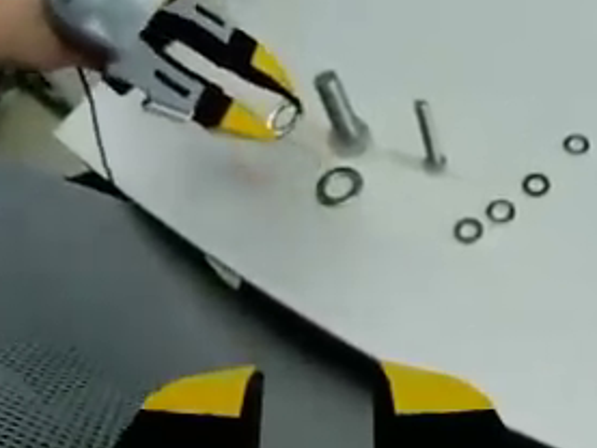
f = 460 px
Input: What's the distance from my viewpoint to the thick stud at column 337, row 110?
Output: around 32.7 cm
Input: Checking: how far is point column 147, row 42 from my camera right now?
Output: around 28.0 cm
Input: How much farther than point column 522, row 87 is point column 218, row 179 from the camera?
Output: around 7.2 cm
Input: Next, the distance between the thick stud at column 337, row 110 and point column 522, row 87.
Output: around 15.4 cm
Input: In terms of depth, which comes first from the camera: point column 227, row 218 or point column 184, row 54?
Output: point column 227, row 218
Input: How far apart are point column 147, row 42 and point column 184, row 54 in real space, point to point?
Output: around 30.9 cm
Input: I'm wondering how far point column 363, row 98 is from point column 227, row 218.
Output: around 15.6 cm
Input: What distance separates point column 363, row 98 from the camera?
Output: around 38.3 cm
